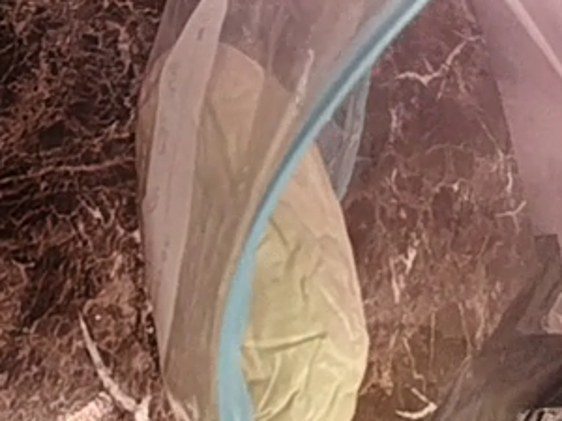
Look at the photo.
> Which lies at the greater depth: point (12, 386) or point (132, 348)?
point (132, 348)
> Find the distance between point (81, 116) and point (12, 386). (Unit: cm)
10.4
> Roughly how far is point (102, 186) from point (109, 214) in the actual scene, in cm?
1.1
> Give me the depth of point (102, 186). (Unit: cm)
23.9
> Report the depth value at point (111, 339). (Unit: cm)
23.5
> I want to know how far point (81, 217) is from the camera. (Unit: cm)
23.1
